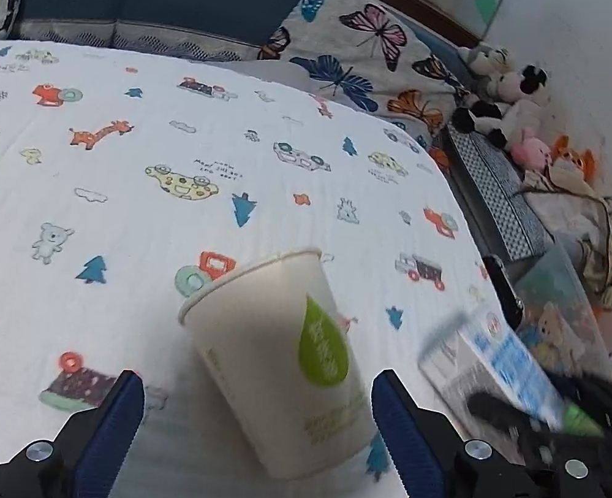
Need depth of pixel (283, 128) from the camera.
The camera depth at pixel (283, 128) is 0.341 m.
Need depth of pixel (171, 473) from the camera.
The camera depth at pixel (171, 473) is 0.137 m.
Need depth of pixel (207, 135) from the camera.
The camera depth at pixel (207, 135) is 0.286 m.
Need depth of pixel (527, 346) from the camera.
The camera depth at pixel (527, 346) is 0.761 m.
